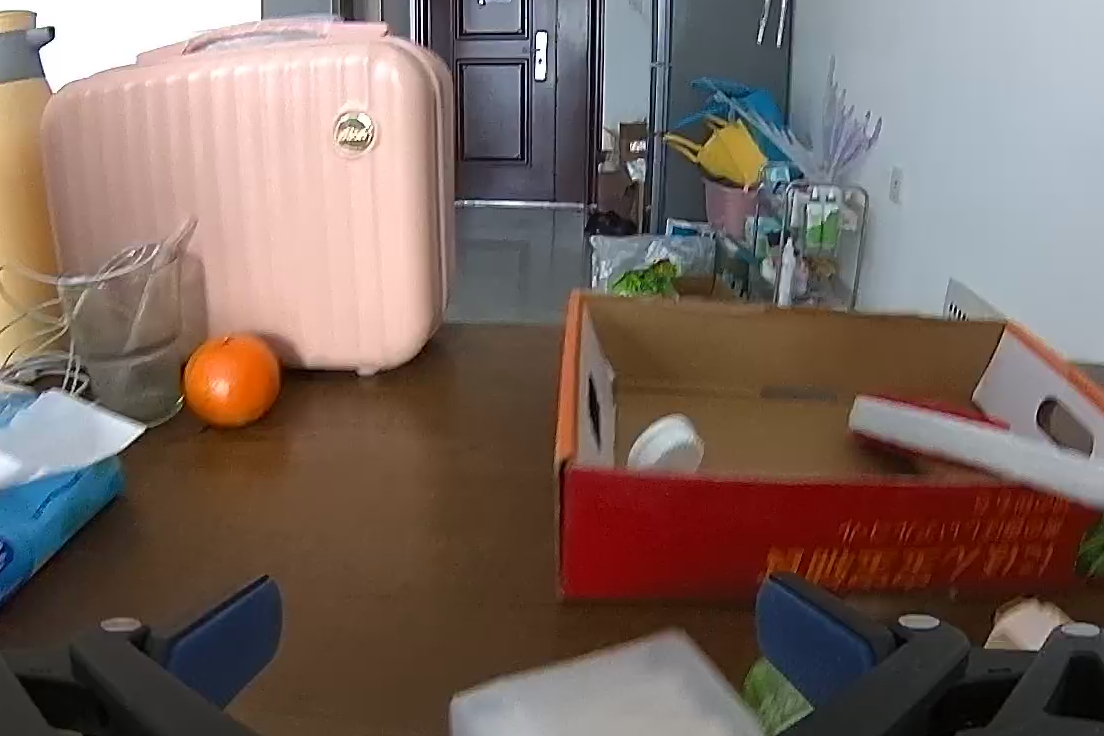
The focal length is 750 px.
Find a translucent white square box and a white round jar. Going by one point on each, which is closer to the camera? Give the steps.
Translucent white square box: at (601, 715), depth ≈ 21.5 cm
White round jar: at (666, 445), depth ≈ 38.0 cm
Compare the depths: 21.5 < 38.0
Answer: translucent white square box
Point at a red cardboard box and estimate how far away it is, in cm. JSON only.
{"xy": [826, 540], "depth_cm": 29.4}
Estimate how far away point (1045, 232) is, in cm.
105.7
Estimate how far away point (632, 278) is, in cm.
264.4
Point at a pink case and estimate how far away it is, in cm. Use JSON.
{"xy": [256, 210], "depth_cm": 47.4}
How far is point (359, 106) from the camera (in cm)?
44.3
